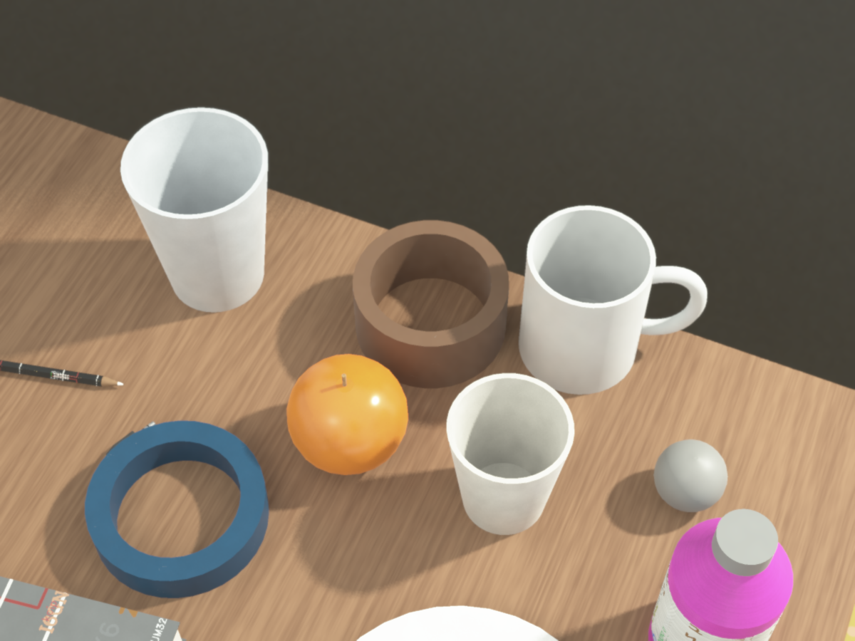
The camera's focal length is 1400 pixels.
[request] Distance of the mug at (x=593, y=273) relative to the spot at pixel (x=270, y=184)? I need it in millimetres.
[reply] 603 mm.
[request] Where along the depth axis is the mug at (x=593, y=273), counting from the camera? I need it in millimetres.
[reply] 902 mm.
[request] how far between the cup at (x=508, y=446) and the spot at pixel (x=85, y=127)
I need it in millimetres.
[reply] 406 mm.
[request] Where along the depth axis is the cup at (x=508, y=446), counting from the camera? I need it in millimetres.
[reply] 843 mm.
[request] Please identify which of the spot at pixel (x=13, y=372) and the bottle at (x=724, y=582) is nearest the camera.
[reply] The bottle at (x=724, y=582).
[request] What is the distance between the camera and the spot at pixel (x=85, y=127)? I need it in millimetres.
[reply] 1017 mm.
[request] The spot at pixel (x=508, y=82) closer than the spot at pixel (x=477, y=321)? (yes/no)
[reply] No.
